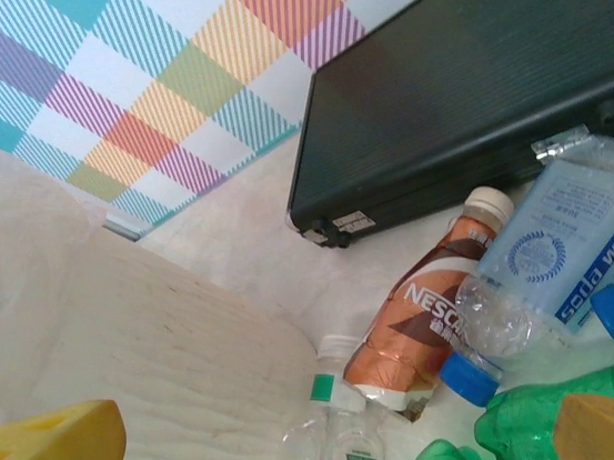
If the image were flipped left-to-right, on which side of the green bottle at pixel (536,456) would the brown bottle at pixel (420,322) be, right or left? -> Right
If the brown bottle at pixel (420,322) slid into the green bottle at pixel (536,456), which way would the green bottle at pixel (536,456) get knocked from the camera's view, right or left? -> Right
